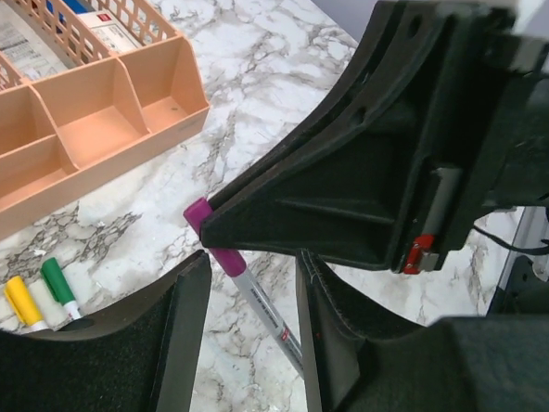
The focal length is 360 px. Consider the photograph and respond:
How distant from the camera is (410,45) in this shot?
11.8 cm

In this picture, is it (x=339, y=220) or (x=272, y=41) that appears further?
(x=272, y=41)

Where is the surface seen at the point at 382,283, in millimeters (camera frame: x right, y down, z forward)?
(129, 93, 435)

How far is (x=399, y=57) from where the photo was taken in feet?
0.400

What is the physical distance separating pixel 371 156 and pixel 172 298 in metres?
0.093

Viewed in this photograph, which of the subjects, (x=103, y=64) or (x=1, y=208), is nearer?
(x=1, y=208)

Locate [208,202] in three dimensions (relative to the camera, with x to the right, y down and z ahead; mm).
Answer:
(-29, -1, 159)

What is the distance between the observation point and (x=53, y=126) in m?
0.294

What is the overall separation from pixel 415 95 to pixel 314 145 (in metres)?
0.039

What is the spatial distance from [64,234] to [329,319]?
0.317 metres

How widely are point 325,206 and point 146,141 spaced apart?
10.55 inches

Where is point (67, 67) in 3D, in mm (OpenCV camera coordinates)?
(-221, -148, 384)

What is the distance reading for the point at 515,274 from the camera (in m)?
0.528

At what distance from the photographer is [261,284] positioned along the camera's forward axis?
374 mm

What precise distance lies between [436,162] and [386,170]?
2.1cm

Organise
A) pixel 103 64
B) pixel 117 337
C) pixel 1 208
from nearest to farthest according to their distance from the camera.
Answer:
1. pixel 117 337
2. pixel 1 208
3. pixel 103 64

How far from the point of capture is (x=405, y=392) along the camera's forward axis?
41 mm

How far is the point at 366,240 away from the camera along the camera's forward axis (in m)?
0.159

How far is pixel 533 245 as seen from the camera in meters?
0.588

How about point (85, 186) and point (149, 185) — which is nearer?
point (85, 186)

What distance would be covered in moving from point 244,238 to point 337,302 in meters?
0.075

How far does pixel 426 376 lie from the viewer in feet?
0.119

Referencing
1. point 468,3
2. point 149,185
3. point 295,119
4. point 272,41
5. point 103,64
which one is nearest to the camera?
point 468,3
